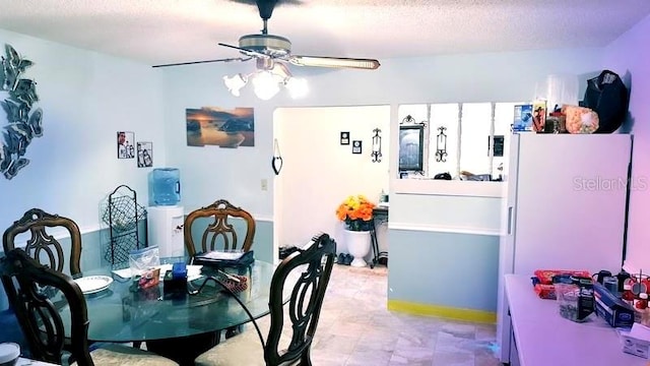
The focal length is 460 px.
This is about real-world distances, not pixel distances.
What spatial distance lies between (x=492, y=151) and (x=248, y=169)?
2.23 meters

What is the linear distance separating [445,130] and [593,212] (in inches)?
70.1

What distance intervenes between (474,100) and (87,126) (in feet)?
10.1

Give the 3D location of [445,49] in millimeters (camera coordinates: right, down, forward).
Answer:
(903, -1002, 3475)

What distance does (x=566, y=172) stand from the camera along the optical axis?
2.73 meters

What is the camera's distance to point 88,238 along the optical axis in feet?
12.4

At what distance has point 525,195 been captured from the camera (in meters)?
2.79

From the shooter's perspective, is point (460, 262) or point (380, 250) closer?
point (460, 262)

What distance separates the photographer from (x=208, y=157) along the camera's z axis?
4.47m

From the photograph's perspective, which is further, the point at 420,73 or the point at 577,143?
the point at 420,73

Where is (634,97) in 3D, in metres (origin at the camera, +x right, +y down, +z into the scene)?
(1.81, -0.50, 2.71)

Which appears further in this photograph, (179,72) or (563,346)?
(179,72)

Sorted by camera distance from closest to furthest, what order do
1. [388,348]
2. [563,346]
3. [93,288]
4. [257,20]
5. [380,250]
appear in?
[563,346] < [93,288] < [257,20] < [388,348] < [380,250]

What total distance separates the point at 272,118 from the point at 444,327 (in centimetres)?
231

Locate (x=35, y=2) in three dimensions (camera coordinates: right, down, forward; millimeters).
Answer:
(-1522, -946, 2430)

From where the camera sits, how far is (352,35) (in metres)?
3.05

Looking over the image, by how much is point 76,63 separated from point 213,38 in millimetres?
1218

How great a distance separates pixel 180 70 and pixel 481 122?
2855mm

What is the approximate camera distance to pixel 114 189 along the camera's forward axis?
158 inches

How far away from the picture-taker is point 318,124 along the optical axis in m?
5.57

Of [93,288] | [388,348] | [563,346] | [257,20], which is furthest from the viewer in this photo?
[388,348]

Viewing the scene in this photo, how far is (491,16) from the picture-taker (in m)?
2.59

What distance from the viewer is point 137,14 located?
262 centimetres
